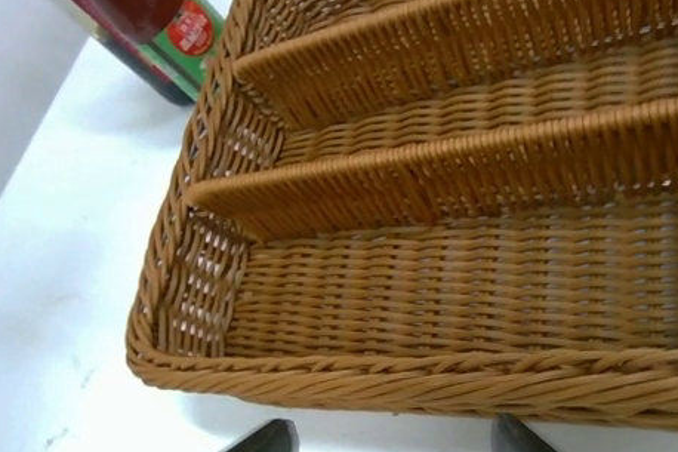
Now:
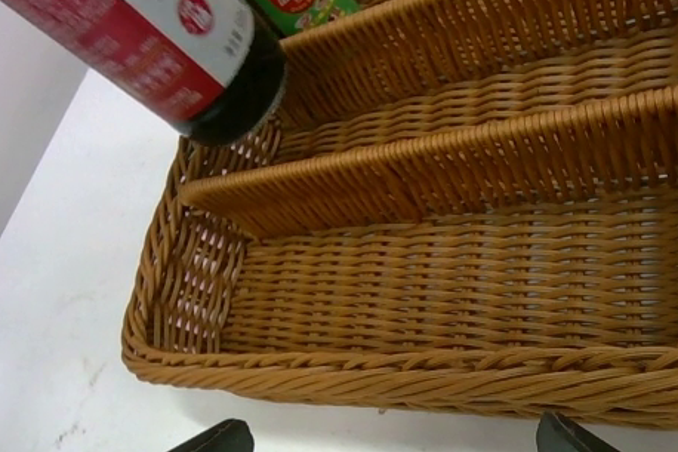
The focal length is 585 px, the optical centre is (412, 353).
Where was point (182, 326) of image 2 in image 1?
[187, 330]
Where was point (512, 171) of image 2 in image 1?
[533, 175]
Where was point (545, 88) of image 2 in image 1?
[559, 94]
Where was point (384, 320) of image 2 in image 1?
[397, 324]
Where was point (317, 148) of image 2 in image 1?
[322, 151]
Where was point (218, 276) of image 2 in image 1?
[221, 279]
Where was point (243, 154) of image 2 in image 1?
[246, 155]
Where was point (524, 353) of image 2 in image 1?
[561, 356]
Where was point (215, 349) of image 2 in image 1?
[219, 353]
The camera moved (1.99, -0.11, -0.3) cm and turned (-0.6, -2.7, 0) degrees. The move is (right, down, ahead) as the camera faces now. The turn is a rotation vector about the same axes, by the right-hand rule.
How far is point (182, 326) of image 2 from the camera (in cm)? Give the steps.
Same point in image 1: (187, 330)
Lens distortion: small
Corrected for the turn = (187, 330) rotated by (0.6, 2.7, 0) degrees = (218, 324)
Disparity in x = 218 - 182 = 36 px
Pixels from centre = 218 - 412 = -194 px
Depth = (focal length * move right - pixels from centre * move ahead) / disparity = (585 * 1.99 - (-194) * (-0.3)) / 36 = (1164.15 - 58.2) / 36 = 1105.95 / 36 = 30.7 cm
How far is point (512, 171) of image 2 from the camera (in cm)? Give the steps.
Same point in image 1: (533, 175)
Lens distortion: small
Corrected for the turn = (533, 175) rotated by (0.6, 2.7, 0) degrees = (562, 166)
Disparity in x = 562 - 512 = 50 px
Pixels from centre = 562 - 412 = 150 px
Depth = (focal length * move right - pixels from centre * move ahead) / disparity = (585 * 1.99 - 150 * (-0.3)) / 50 = (1164.15 - (-45)) / 50 = 1209.15 / 50 = 24.2 cm
